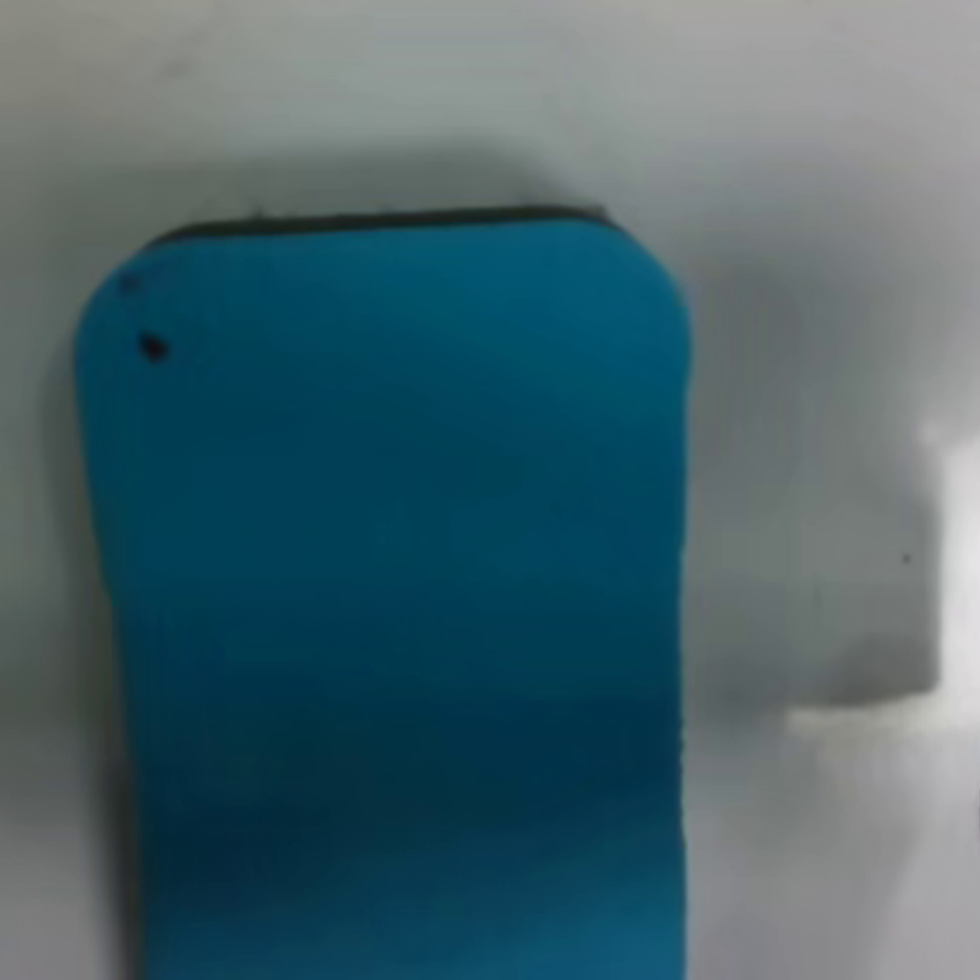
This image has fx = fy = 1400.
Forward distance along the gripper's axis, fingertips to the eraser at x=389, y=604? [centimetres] 1.5 cm in the pointing direction.
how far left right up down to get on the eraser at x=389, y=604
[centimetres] Adjust 0.3 cm to the left and 0.9 cm up.
